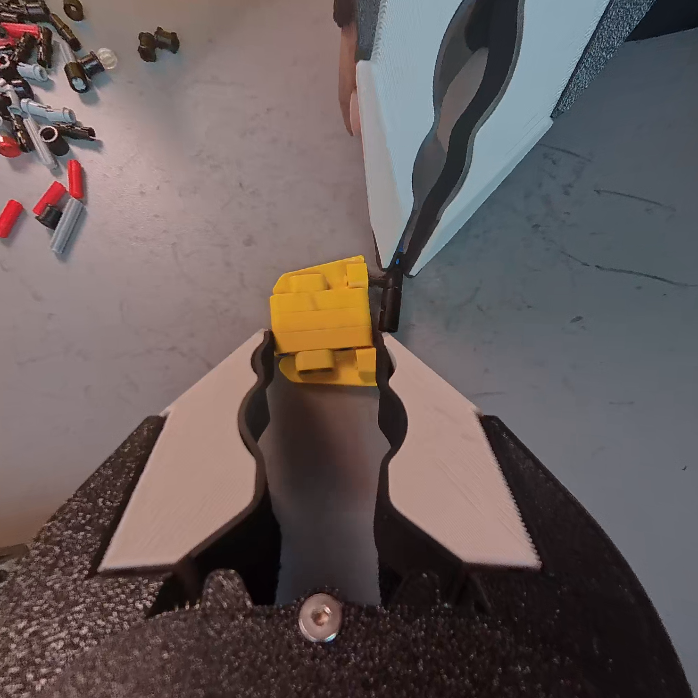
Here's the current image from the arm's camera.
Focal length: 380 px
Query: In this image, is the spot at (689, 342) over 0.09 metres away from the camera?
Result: Yes.
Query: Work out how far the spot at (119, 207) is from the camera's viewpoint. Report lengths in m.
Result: 0.160
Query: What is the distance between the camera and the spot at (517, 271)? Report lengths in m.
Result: 0.172
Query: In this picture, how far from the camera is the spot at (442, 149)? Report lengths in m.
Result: 0.178
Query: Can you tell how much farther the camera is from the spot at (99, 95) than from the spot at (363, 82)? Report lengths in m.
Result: 0.053
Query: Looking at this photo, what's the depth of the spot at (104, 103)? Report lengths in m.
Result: 0.171
